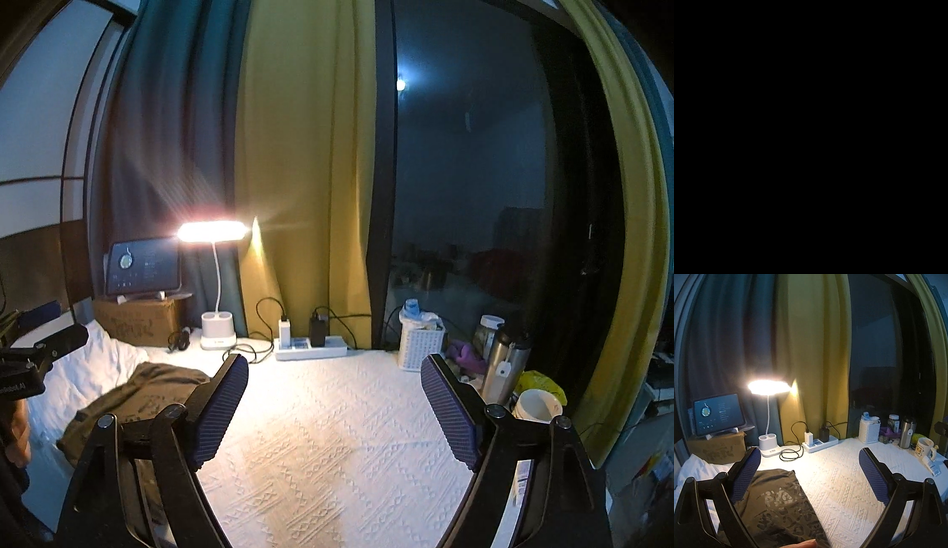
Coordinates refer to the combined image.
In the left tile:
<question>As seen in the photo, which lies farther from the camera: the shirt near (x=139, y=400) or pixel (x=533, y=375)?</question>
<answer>Pixel (x=533, y=375).</answer>
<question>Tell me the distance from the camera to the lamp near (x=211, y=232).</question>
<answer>Looks like 0.548 meters.</answer>
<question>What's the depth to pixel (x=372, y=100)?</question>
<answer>Estimated at 0.446 meters.</answer>
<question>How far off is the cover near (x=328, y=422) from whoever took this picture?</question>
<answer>It's 0.418 meters away.</answer>
